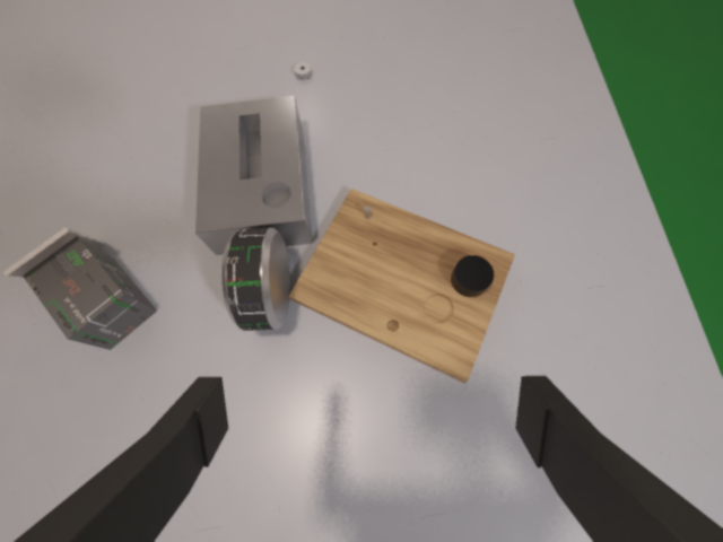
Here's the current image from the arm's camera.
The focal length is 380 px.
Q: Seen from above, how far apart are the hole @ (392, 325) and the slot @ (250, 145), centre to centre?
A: roughly 0.216 m
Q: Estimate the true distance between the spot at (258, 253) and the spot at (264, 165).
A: roughly 0.114 m
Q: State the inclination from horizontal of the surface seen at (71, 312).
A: roughly 0°
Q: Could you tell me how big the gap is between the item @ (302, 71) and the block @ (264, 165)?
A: roughly 0.074 m
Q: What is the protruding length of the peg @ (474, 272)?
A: roughly 0.018 m
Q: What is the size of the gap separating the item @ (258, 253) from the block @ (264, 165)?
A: roughly 0.005 m
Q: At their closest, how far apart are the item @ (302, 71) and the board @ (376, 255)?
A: roughly 0.173 m
